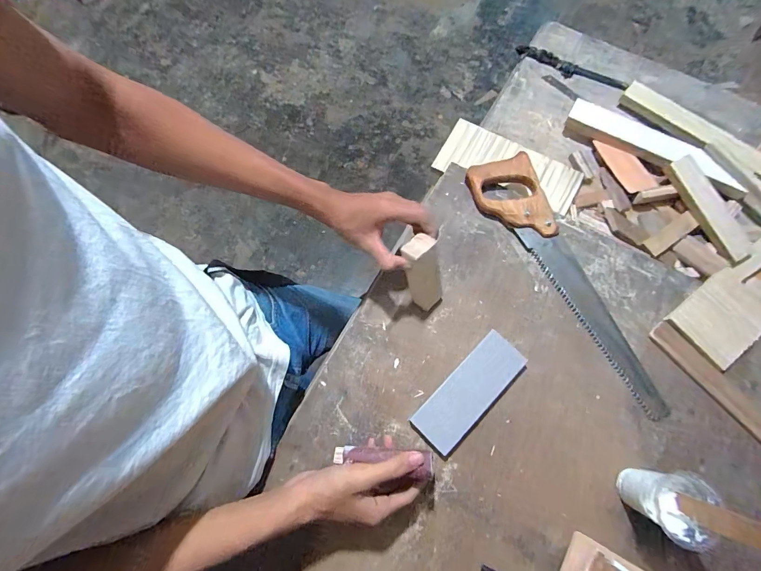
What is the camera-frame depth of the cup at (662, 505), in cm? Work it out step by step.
Opposite edges: (621, 471), (715, 545)
Real span across the view: about 13.8 cm
Apparent span = sqrt((715 - 621)^2 + (545 - 471)^2) = 120 px
Focal length: about 370 px
Depth = focal length * real span / apparent span = 370 * 13.8 / 120 = 42.5 cm
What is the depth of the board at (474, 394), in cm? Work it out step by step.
Opposite edges: (511, 344), (426, 439)
Real span across the view: about 17.3 cm
Apparent span = sqrt((511 - 426)^2 + (439 - 344)^2) = 127 px
Depth = focal length * real span / apparent span = 370 * 17.3 / 127 = 50.4 cm
